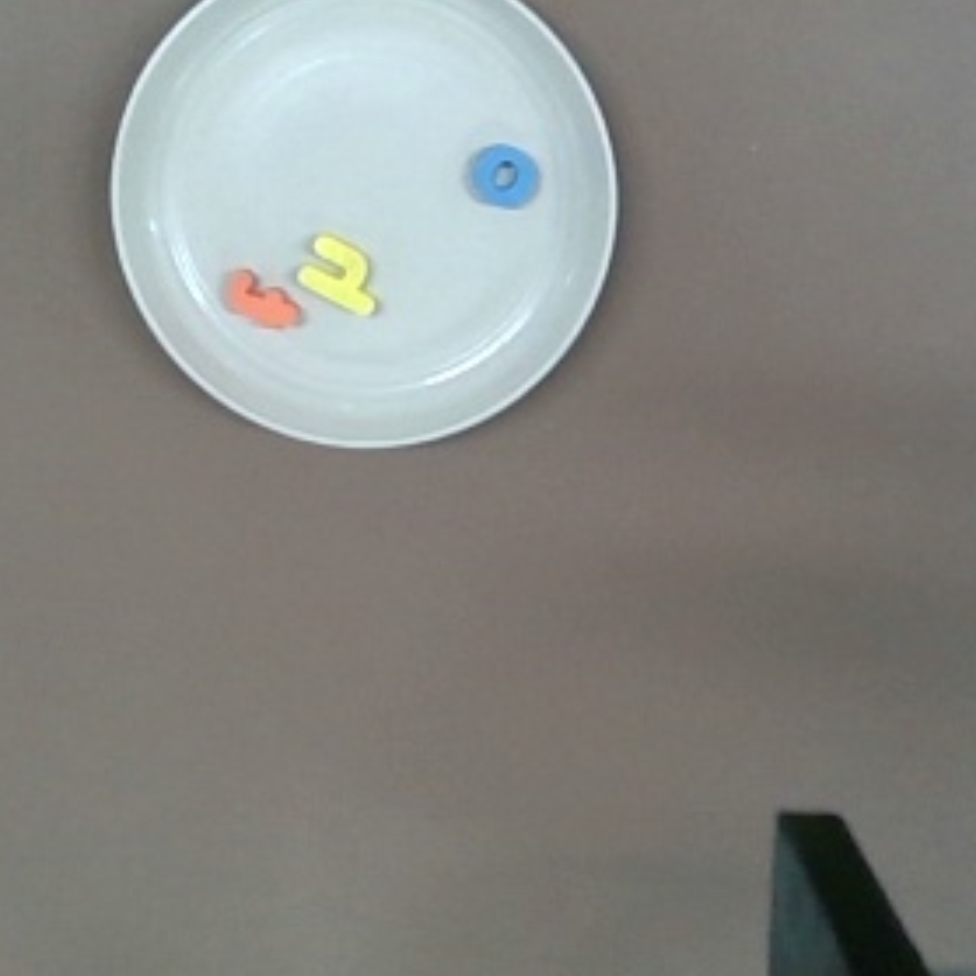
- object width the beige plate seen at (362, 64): 200 millimetres
